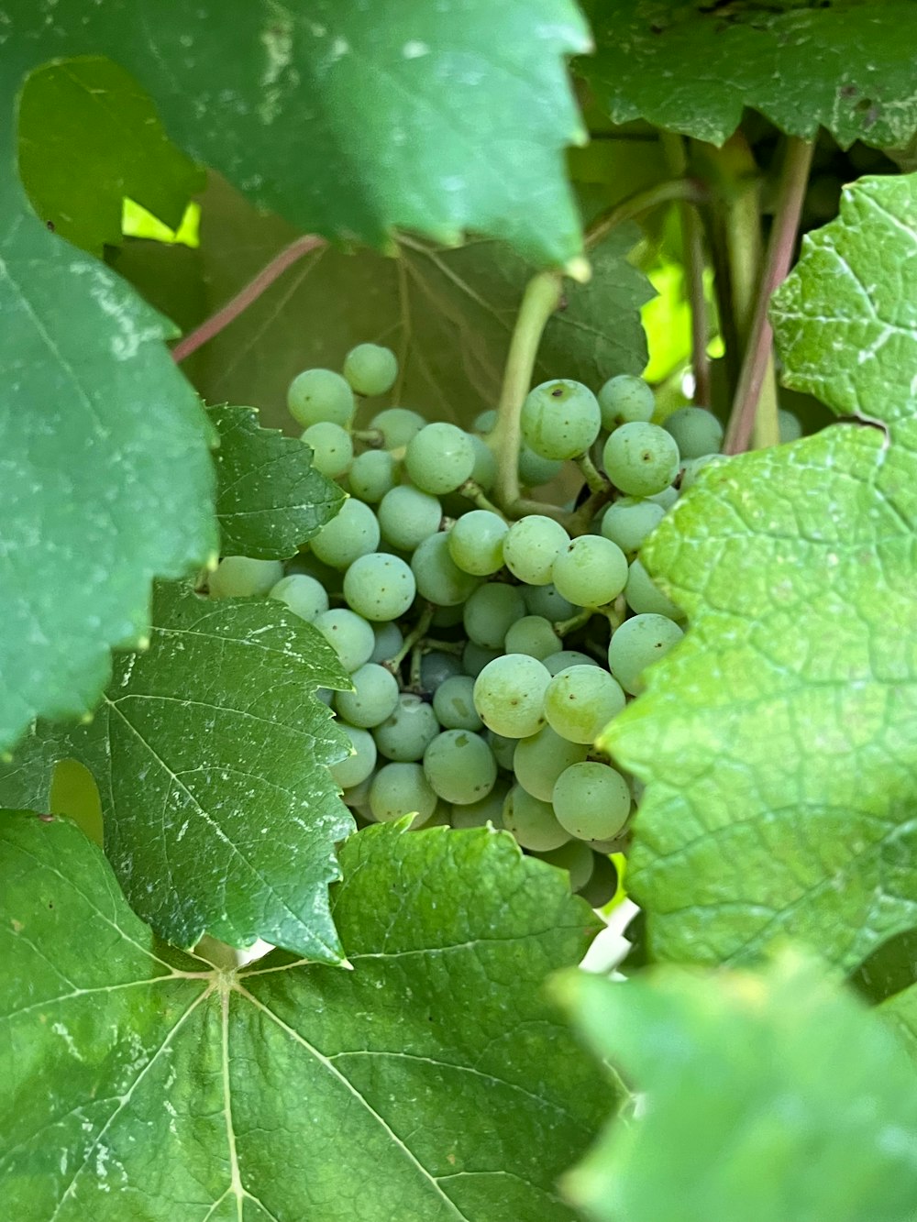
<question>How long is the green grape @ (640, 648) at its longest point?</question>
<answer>Maybe 0.5in.</answer>
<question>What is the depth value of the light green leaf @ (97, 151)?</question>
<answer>Maybe 13.2in.</answer>
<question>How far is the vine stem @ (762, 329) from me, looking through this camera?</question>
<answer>About 12.5in from the camera.</answer>
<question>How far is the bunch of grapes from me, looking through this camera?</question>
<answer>11.9in from the camera.</answer>
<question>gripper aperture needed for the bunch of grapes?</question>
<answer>roughly 3.5in</answer>
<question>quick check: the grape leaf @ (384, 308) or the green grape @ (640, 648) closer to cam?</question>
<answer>That's the green grape.</answer>
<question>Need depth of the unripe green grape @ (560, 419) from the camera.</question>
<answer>I'd say 11.6in.</answer>
